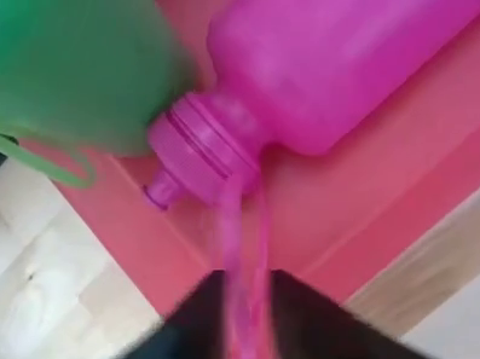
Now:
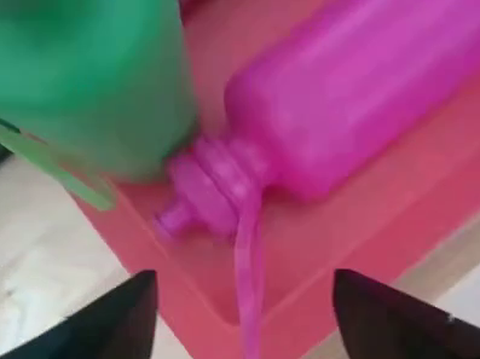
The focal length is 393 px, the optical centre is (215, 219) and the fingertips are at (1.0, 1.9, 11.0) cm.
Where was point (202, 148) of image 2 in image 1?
[180, 110]
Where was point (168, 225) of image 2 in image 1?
[157, 199]
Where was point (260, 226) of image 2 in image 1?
[262, 192]
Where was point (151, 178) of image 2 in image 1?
[146, 150]
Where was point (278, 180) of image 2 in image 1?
[275, 138]
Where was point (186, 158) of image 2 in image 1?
[163, 123]
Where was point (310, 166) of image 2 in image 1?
[304, 118]
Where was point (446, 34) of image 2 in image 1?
out of view
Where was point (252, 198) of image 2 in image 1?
[241, 162]
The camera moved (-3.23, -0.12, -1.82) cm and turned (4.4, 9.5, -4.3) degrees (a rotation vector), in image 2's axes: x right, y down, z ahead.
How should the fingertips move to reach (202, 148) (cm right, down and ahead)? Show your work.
Same point in image 1: (180, 110)
Lens distortion: small
With the camera's turn undone = (180, 110) rotated by (-4.4, -9.5, 4.3) degrees = (121, 135)
Shift in x = 121 - 202 = -81 px
Pixels from centre = 121 - 215 = -94 px
Depth = (focal length × move right - pixels from centre × move ahead) / shift = (393 × (-3.23) - (-94) × (-1.82)) / (-81) = (-1269.39 - 171.08) / (-81) = -1440.47 / (-81) = 17.8 cm
Right of the camera = (x - centre x) × depth / focal length = (202 - 215) × 17.8 / 393 = -0.6 cm
Down from the camera = (y - centre y) × depth / focal length = (148 - 219) × 17.8 / 393 = -3.2 cm
From the fingertips = (right, down, depth) - fingertips = (-0.6, -3.2, 17.8) - (1.0, 1.9, 11.0) = (-1.6, -5.1, 6.8) cm
Between the fingers? no
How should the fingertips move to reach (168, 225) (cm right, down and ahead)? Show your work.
Same point in image 1: (157, 199)
Lens distortion: small
With the camera's turn undone = (157, 199) rotated by (-4.4, -9.5, 4.3) degrees = (89, 222)
Shift in x = 89 - 168 = -79 px
Pixels from centre = 89 - 215 = -126 px
Depth = (focal length × move right - pixels from centre × move ahead) / shift = (393 × (-3.23) - (-126) × (-1.82)) / (-79) = (-1269.39 - 229.32) / (-79) = -1498.71 / (-79) = 19.0 cm
Right of the camera = (x - centre x) × depth / focal length = (168 - 215) × 19.0 / 393 = -2.3 cm
Down from the camera = (y - centre y) × depth / focal length = (225 - 219) × 19.0 / 393 = 0.3 cm
From the fingertips = (right, down, depth) - fingertips = (-2.3, 0.3, 19.0) - (1.0, 1.9, 11.0) = (-3.3, -1.6, 8.0) cm
Between the fingers? no
